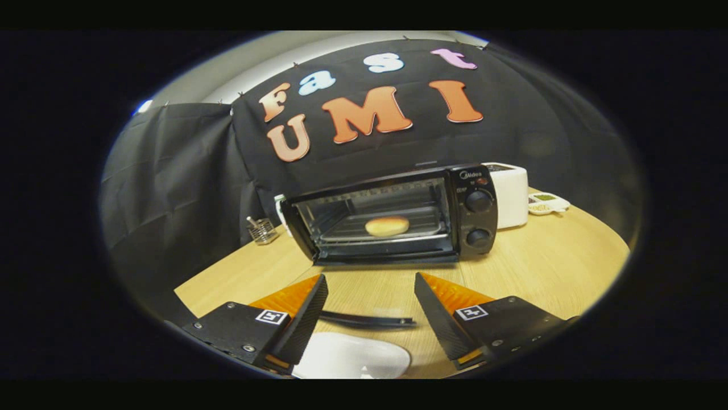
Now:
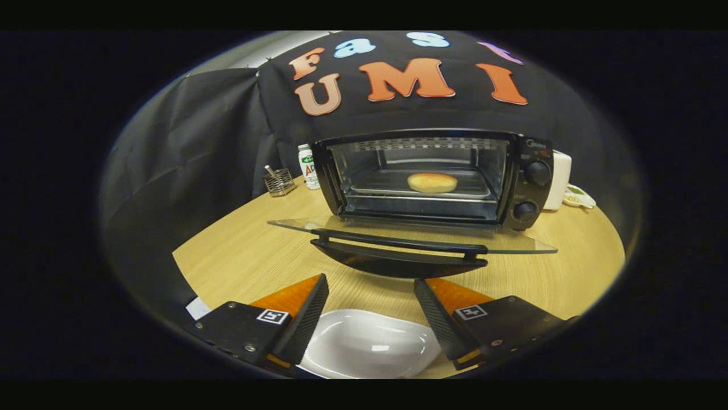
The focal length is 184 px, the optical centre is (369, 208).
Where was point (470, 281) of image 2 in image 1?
hidden
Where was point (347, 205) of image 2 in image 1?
[321, 252]
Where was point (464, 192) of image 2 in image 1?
[417, 230]
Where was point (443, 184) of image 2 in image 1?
[395, 228]
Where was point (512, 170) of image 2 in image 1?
[454, 203]
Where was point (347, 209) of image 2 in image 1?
[321, 255]
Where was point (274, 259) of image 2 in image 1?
hidden
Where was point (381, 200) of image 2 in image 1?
[348, 245]
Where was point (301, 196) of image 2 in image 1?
[283, 244]
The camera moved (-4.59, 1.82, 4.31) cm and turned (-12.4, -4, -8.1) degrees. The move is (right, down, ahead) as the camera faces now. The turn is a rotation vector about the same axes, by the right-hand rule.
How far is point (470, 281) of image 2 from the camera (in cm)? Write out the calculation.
In image 1: hidden, so can't triangulate
Estimated depth ≈ 19.0 cm
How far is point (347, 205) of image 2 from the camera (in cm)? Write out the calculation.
In image 1: (321, 252)
Lens distortion: too large to triangulate
Estimated depth ≈ 37.4 cm
